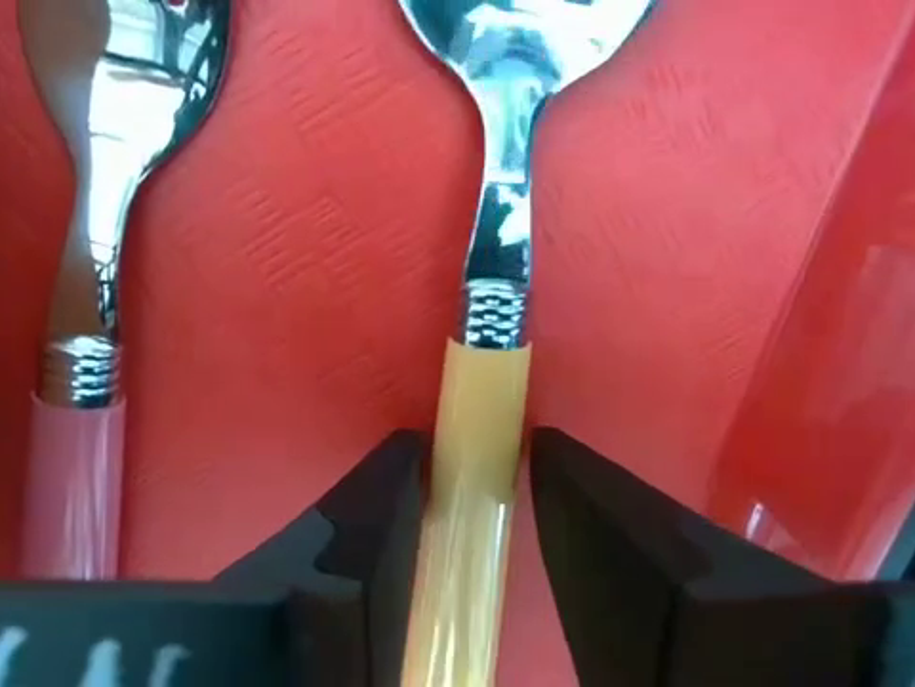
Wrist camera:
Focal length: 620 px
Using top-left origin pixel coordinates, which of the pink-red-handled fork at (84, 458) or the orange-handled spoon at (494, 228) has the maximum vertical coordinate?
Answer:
the pink-red-handled fork
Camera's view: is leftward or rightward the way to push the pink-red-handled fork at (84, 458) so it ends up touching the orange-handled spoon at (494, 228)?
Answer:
rightward
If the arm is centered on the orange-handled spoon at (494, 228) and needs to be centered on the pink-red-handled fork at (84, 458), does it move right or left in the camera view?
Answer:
left
